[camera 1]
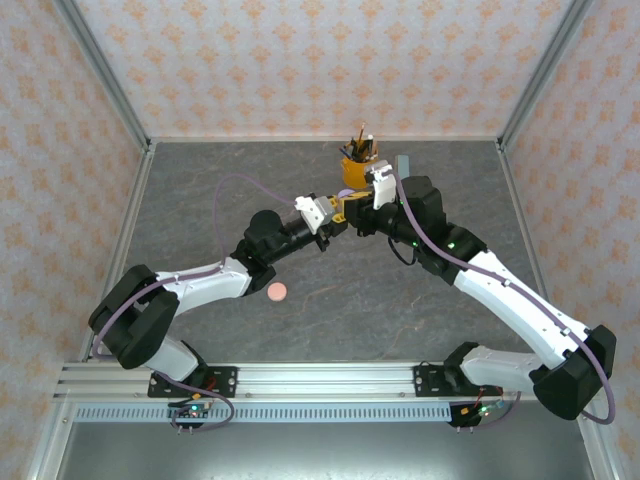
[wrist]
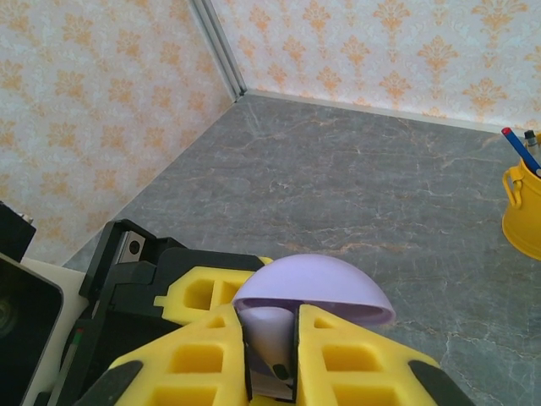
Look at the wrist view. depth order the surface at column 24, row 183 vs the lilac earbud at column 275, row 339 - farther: the surface at column 24, row 183
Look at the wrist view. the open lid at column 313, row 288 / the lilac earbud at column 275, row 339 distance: 1.7 cm
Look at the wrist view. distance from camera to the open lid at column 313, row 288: 9.1 cm
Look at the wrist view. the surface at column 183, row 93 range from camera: 78.1 cm
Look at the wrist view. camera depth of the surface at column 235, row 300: 9.5 cm
